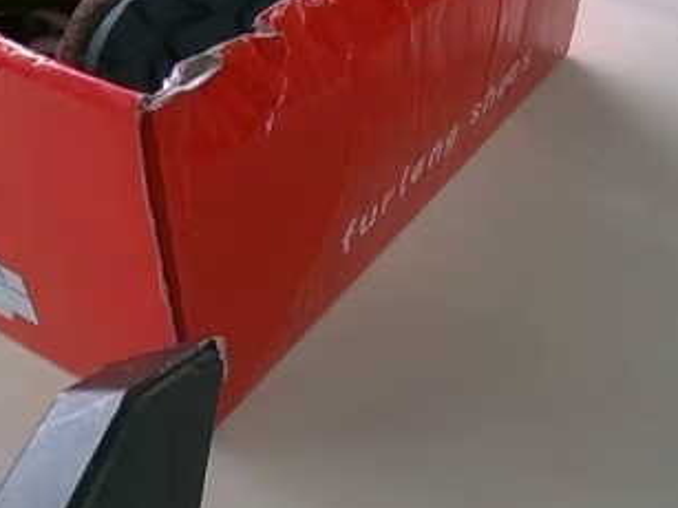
What's the distance from my viewpoint to the spot at pixel (45, 484) in m? Format: JSON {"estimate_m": 0.068}
Between the spot at pixel (272, 301) and the spot at pixel (186, 456), how far is it in m? Format: JSON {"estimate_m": 0.055}
Can you tell if the spot at pixel (80, 334) is closer to the camera than the spot at pixel (577, 27)? Format: JSON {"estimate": true}
Between the spot at pixel (272, 301) and the spot at pixel (166, 162), which is at greater depth? Format: JSON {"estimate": "spot at pixel (272, 301)"}
Figure out whether the spot at pixel (186, 456) or the spot at pixel (133, 235) is nearer the camera. Format: JSON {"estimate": "spot at pixel (186, 456)"}
